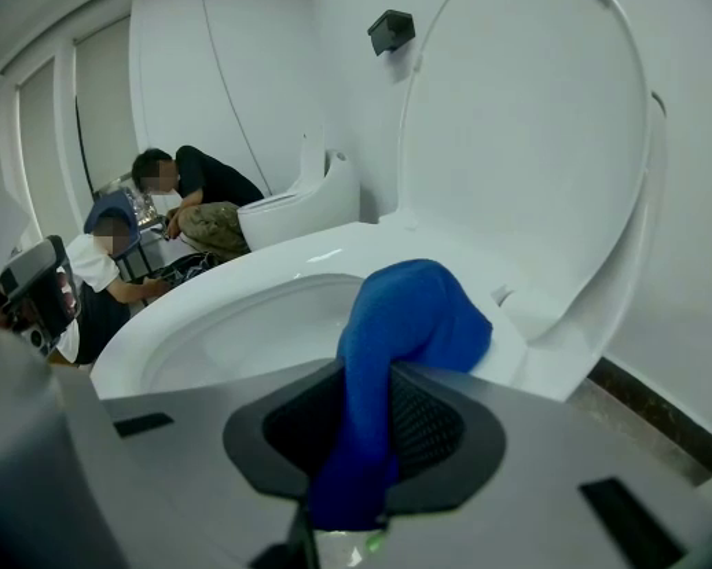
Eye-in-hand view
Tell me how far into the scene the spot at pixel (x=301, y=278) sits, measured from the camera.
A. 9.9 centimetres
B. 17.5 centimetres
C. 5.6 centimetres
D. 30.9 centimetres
D.
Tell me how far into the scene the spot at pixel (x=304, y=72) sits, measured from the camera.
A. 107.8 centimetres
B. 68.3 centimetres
A.
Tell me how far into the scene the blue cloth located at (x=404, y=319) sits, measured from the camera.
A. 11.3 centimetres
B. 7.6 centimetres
A.
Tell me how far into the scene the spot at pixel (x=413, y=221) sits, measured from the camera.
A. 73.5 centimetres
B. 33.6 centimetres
B.
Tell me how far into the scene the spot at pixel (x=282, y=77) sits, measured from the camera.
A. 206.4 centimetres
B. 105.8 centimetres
B.
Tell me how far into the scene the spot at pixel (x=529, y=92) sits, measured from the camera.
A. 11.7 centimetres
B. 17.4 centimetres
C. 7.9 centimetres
A.
